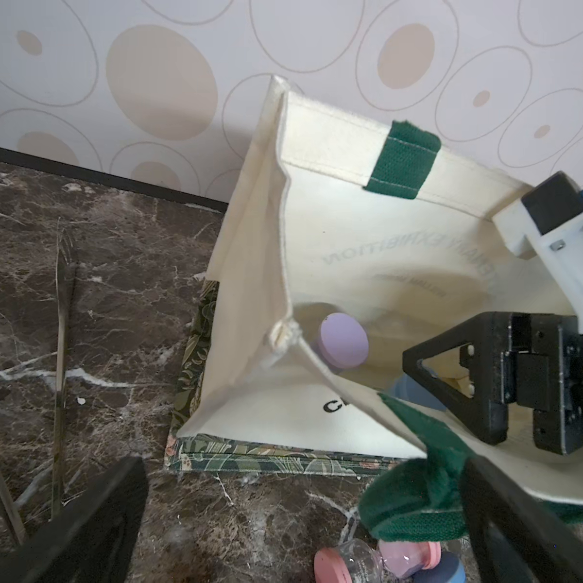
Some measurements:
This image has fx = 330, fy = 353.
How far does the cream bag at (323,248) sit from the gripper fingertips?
about 16.1 cm
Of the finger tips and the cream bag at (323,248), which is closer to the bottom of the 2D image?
the finger tips
